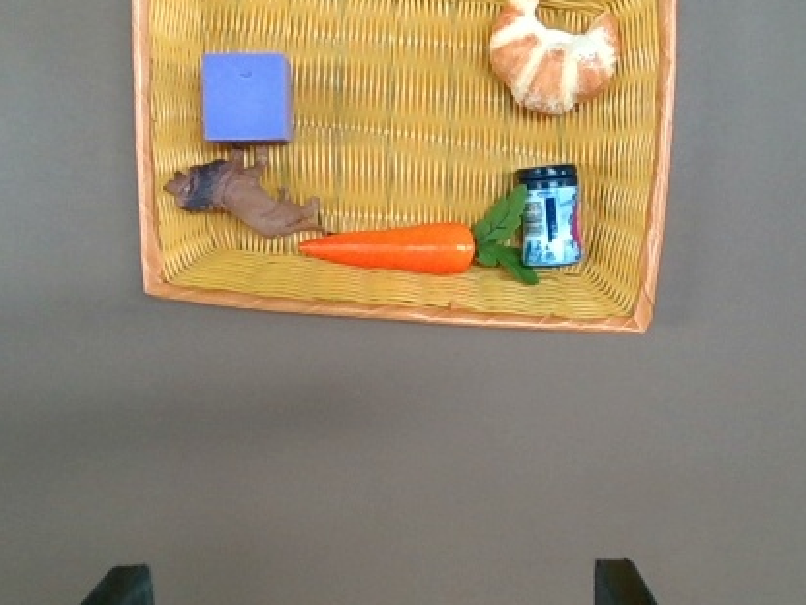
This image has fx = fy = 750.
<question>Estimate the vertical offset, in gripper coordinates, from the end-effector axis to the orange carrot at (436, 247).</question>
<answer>up 5.1 centimeters</answer>
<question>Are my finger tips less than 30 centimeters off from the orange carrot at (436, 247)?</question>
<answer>no</answer>
